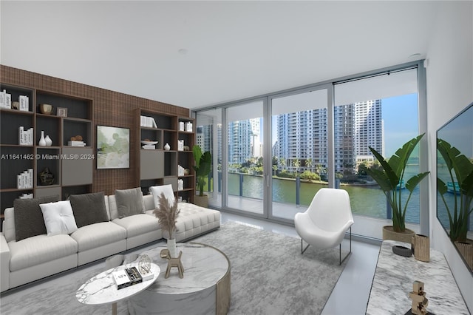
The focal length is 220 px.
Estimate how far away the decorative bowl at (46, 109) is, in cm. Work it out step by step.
Edges: (39, 108), (52, 108)
True size ≈ 21.5 cm
Apparent size = 52 − 39 = 13 px
Depth = focal length × true size / apparent size = 220 × 21.5 / 13 = 363.8 cm
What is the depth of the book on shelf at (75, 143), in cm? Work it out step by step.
Edges: (67, 143), (86, 143)
True size ≈ 32.0 cm
Apparent size = 86 − 67 = 19 px
Depth = focal length × true size / apparent size = 220 × 32.0 / 19 = 370.5 cm
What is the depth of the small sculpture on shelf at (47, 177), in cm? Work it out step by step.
Edges: (46, 167), (46, 185)
True size ≈ 29.3 cm
Apparent size = 185 − 167 = 18 px
Depth = focal length × true size / apparent size = 220 × 29.3 / 18 = 358.1 cm
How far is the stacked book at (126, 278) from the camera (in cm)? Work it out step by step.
Edges: (116, 286), (145, 277)
True size ≈ 24.6 cm
Apparent size = √((145 − 116)² + (286 − 277)²) = 30 px
Depth = focal length × true size / apparent size = 220 × 24.6 / 30 = 180.4 cm
